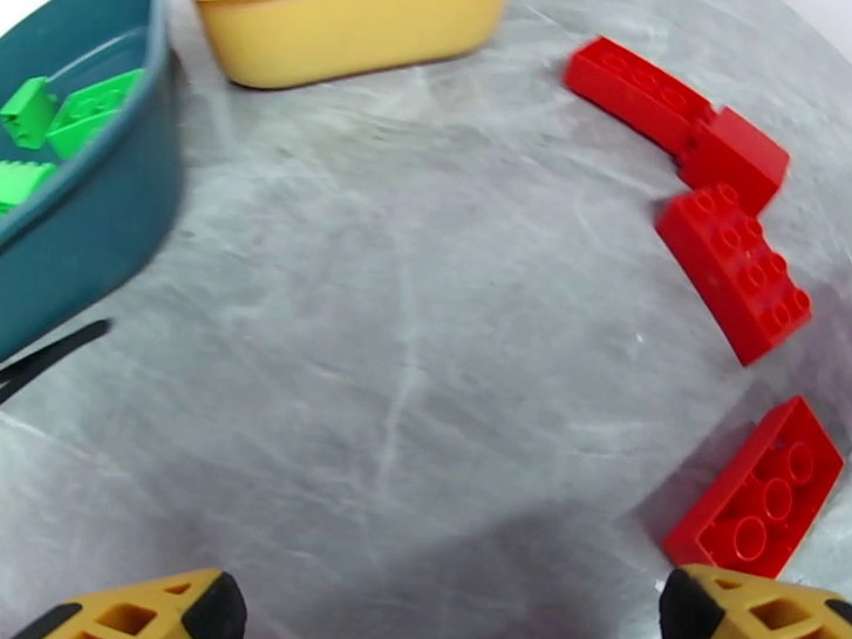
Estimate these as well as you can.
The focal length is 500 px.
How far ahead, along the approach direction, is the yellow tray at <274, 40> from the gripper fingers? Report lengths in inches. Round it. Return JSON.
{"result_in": 5}
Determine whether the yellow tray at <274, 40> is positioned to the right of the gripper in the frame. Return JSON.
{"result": false}
